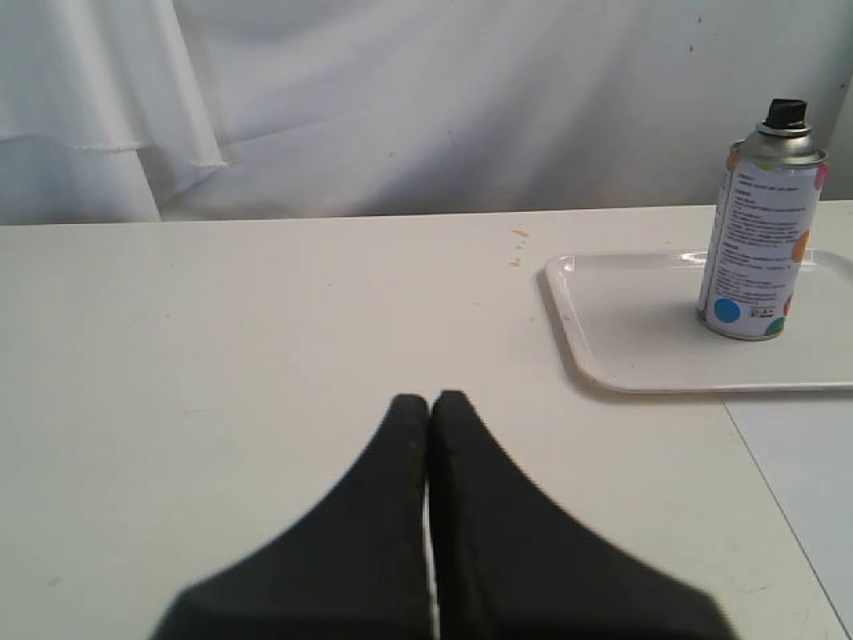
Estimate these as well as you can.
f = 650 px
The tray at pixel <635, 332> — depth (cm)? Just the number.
49.0

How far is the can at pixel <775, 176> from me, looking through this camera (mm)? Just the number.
416

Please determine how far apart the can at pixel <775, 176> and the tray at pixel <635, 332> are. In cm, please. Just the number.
14.2

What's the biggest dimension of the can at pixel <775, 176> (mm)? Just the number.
163

